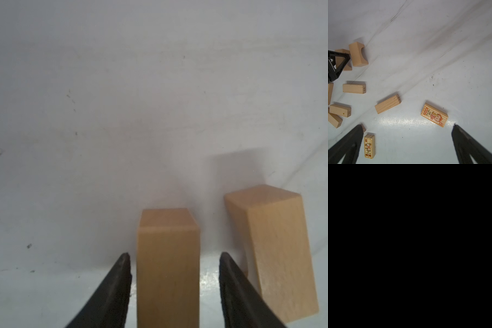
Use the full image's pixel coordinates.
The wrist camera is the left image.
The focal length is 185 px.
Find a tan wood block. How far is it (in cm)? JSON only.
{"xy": [167, 270], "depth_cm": 8.3}
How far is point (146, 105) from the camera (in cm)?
11.0
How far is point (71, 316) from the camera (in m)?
0.11
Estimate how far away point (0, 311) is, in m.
0.10
